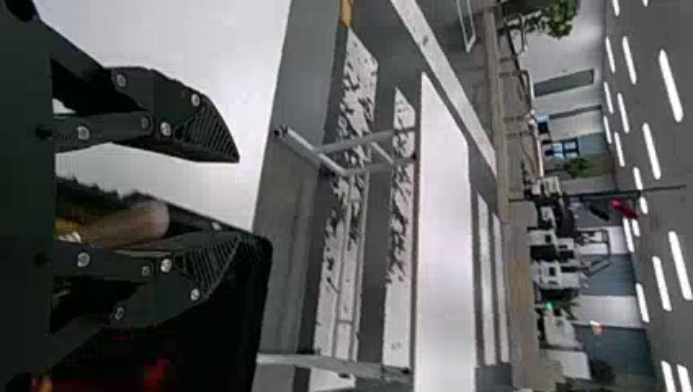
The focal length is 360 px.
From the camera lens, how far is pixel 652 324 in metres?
8.63

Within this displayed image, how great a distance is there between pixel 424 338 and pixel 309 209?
3.164ft

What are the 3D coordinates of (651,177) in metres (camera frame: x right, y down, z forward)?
(5.715, -0.330, 6.720)

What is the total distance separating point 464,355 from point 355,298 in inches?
21.66

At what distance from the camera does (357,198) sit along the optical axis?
2.20 m

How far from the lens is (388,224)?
8.343 feet

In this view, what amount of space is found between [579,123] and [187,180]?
11192 millimetres

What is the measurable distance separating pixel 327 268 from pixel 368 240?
1.536ft

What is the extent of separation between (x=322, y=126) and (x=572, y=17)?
6877mm

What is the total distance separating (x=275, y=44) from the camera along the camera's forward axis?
0.65 meters

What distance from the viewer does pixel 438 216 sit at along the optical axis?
4.190 feet

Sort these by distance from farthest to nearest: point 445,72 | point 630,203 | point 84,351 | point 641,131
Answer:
point 641,131 → point 630,203 → point 445,72 → point 84,351

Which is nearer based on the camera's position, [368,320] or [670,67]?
[368,320]

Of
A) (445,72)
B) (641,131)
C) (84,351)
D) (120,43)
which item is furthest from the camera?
(641,131)

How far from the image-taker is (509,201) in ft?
19.95

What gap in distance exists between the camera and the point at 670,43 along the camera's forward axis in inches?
194.01

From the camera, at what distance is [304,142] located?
1.73 metres

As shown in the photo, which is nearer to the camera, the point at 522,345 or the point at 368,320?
the point at 368,320

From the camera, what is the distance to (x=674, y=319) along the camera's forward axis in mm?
6994

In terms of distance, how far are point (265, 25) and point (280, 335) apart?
1.31 m

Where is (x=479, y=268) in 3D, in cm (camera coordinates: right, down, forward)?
(163.0, 95.0, 452.8)

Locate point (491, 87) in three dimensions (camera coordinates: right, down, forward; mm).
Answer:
(2530, -1953, 6438)

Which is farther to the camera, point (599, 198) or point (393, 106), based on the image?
point (599, 198)
